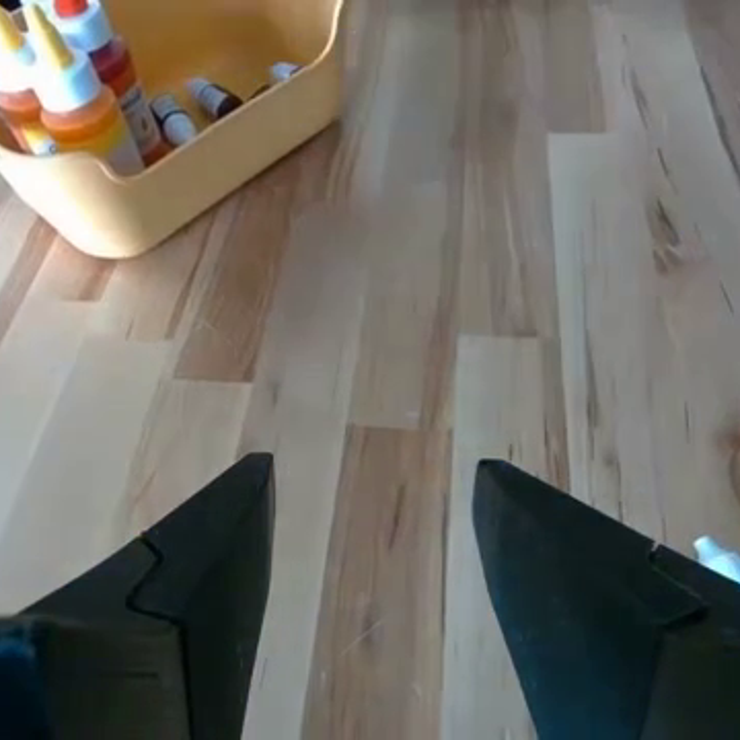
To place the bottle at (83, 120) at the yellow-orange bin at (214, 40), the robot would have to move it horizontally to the right in the image.
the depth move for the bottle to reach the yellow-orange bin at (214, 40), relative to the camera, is farther
